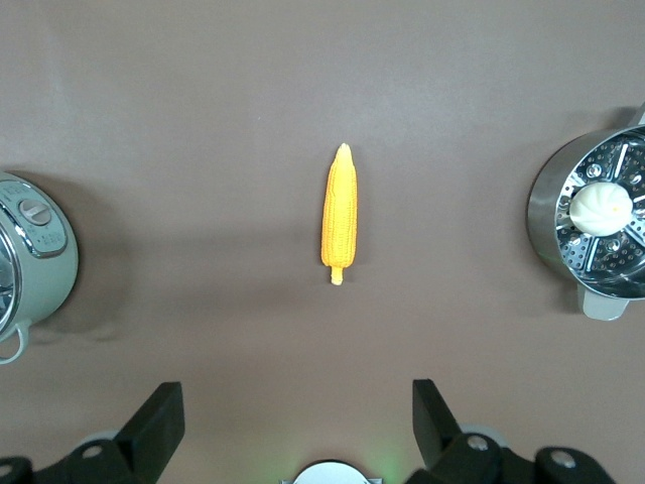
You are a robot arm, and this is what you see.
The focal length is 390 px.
1. Distance from the point at (463, 31) to the white bun seen at (602, 207)?
about 312 mm
2. What depth does the camera see the point at (483, 287) at?
about 608 mm
3. If I'm looking through this camera, how far away is the white bun seen at (602, 207)?
about 541 mm
4. is the steel steamer pot seen at (549, 216) nearer to camera compared to the point at (628, 371)
yes
5. Check whether the distance from the camera to the point at (119, 467) is below 40 mm.
no
6. How much deeper does the point at (167, 348) sit in the image than the point at (463, 31)?
about 117 mm
